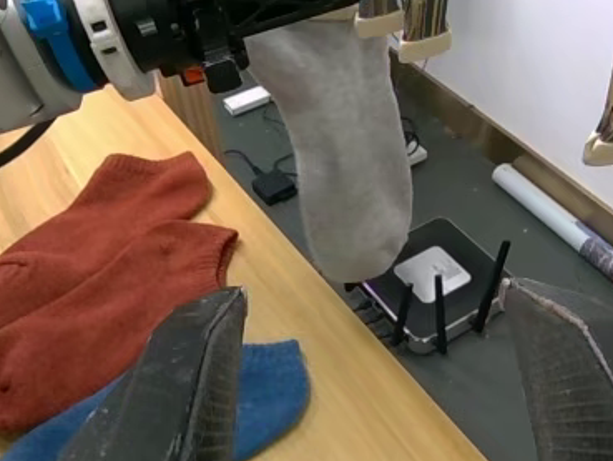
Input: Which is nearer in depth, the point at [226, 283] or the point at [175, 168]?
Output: The point at [226, 283].
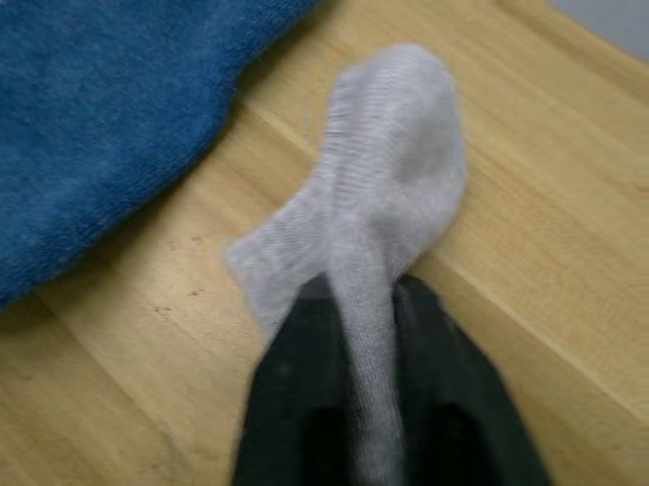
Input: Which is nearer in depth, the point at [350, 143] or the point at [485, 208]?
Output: The point at [350, 143].
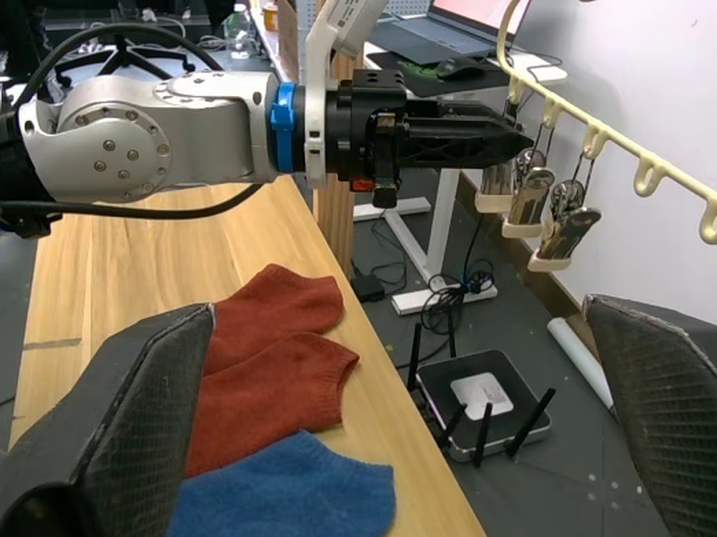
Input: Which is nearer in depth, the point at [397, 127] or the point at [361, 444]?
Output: The point at [397, 127].
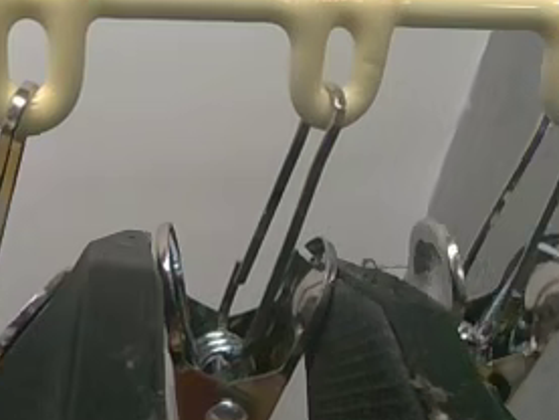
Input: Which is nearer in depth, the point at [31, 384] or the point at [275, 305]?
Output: The point at [31, 384].
